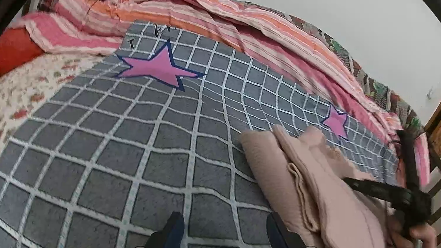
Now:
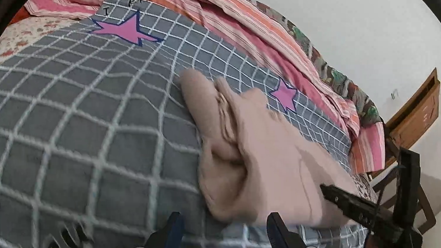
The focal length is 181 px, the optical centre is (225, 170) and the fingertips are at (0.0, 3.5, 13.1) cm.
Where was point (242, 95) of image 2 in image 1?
[301, 138]
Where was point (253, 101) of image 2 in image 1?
[312, 143]
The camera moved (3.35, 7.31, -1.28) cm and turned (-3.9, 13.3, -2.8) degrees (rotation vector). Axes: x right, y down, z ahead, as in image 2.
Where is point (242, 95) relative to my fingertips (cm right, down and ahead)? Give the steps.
Match in image 1: (301, 138)
Lens distortion: too large to triangulate
Estimated depth ≈ 32.0 cm
Right of the camera ≈ 3.2 cm
Down from the camera ≈ -14.2 cm
From the fingertips = (right, down, depth) − fingertips = (3.2, -14.2, 32.0) − (0.0, 3.5, 13.1) = (3.2, -17.7, 18.9) cm
If I closed now, would that point be between the fingertips? no
